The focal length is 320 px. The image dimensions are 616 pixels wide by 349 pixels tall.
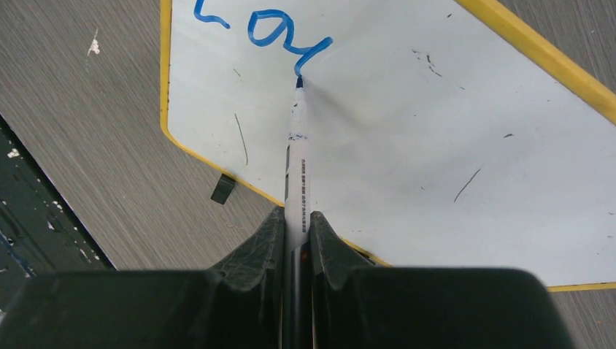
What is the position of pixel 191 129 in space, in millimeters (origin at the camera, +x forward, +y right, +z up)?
(231, -86, 33)

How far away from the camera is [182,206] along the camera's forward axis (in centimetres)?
29.1

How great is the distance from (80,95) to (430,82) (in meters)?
0.28

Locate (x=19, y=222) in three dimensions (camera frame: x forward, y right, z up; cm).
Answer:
(27.8, -26.1, -4.3)

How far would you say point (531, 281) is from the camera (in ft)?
0.12

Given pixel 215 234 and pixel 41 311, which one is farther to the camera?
pixel 215 234

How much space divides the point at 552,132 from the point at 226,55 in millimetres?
150

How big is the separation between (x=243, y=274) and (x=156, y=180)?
244 mm

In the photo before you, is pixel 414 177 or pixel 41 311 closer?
pixel 41 311

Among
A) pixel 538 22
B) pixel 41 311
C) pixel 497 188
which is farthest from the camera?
pixel 538 22

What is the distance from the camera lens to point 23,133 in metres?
0.27

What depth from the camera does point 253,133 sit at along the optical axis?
0.21m

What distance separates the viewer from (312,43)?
5.37 inches

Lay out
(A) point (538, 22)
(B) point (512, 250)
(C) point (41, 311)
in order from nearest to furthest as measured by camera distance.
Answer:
(C) point (41, 311) < (B) point (512, 250) < (A) point (538, 22)

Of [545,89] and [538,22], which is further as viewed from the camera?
[538,22]

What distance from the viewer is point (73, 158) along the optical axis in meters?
0.28

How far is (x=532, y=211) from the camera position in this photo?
16.6 cm

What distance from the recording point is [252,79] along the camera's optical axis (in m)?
0.17

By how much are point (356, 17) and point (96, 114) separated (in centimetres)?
25.2

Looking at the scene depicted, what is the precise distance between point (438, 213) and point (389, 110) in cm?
8.7

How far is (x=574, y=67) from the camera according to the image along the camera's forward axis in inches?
4.21

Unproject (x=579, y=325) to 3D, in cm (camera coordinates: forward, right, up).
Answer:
(35.4, 30.6, -17.0)

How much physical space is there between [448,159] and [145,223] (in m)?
0.26
